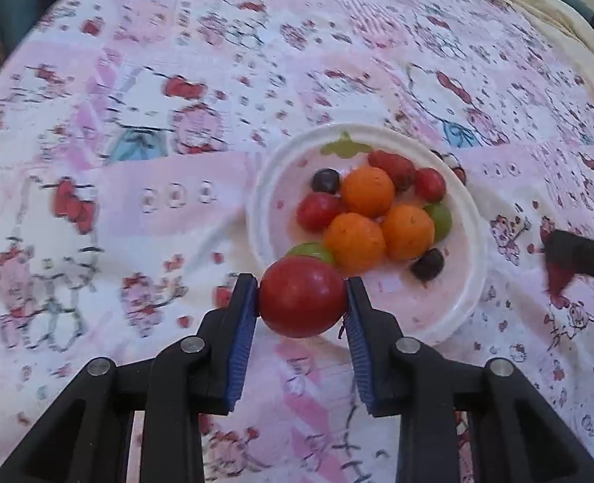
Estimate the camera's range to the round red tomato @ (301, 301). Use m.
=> 0.111 metres
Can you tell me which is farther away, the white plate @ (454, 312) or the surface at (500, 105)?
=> the surface at (500, 105)
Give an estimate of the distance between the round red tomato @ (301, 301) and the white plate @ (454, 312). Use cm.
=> 15.7 centimetres
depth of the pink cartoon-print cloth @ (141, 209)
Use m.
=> 0.210 metres
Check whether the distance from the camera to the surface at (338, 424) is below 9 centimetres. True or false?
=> false
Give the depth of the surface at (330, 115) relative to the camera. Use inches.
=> 10.9 inches
